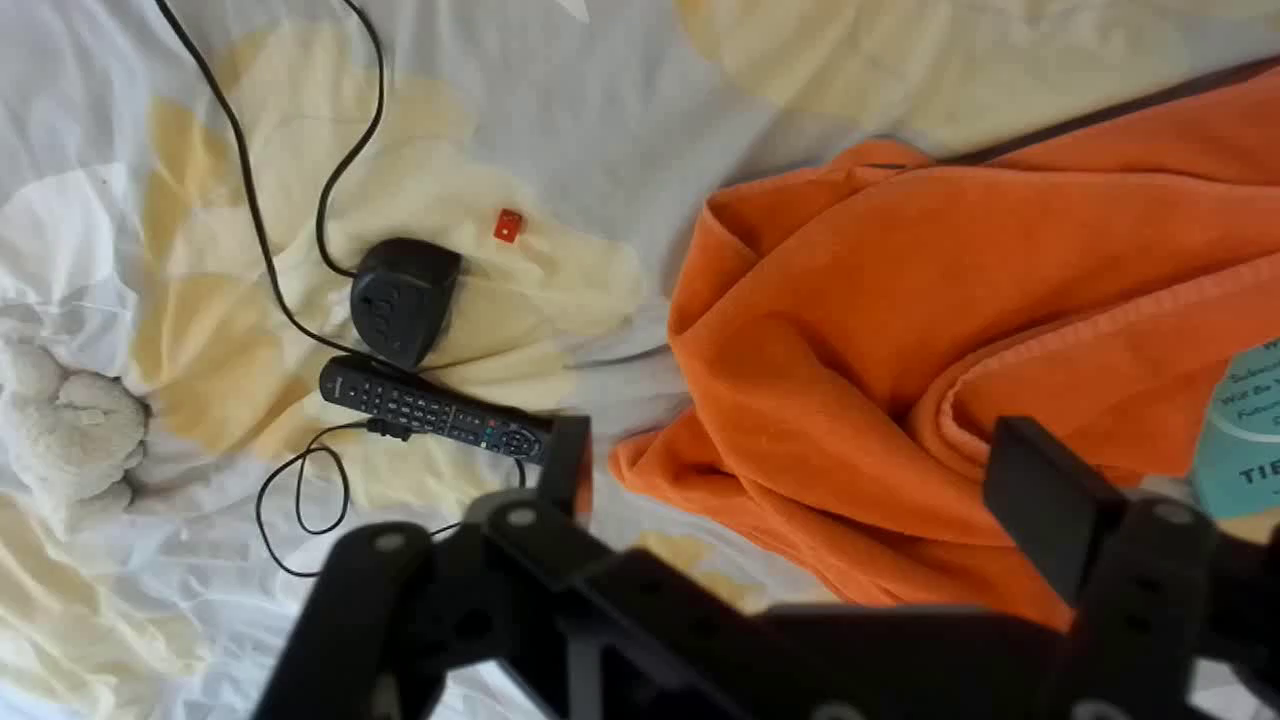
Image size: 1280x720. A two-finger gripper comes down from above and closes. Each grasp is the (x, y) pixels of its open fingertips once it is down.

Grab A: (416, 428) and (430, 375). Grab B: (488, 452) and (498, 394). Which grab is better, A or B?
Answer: A

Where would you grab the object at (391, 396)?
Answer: [[405, 434], [438, 365]]

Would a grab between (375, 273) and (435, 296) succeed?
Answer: No

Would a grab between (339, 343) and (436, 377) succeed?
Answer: No

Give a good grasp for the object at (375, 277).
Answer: [[346, 276], [455, 323]]

